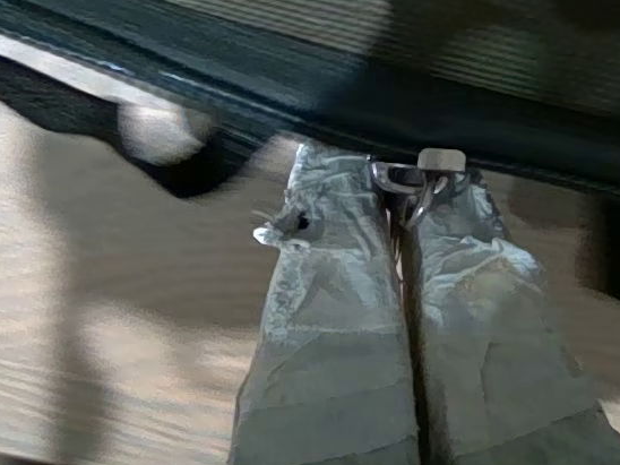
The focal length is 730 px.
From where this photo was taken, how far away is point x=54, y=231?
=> roughly 29.9 cm
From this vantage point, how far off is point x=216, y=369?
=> roughly 32.1 cm
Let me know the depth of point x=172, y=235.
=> roughly 29.4 cm
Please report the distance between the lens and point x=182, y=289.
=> roughly 30.4 cm
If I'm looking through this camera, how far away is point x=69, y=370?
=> roughly 33.0 cm
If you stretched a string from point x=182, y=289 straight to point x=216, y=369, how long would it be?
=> roughly 4.1 cm
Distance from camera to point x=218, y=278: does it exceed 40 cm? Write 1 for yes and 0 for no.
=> 0
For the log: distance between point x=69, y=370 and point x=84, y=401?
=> roughly 1.7 cm
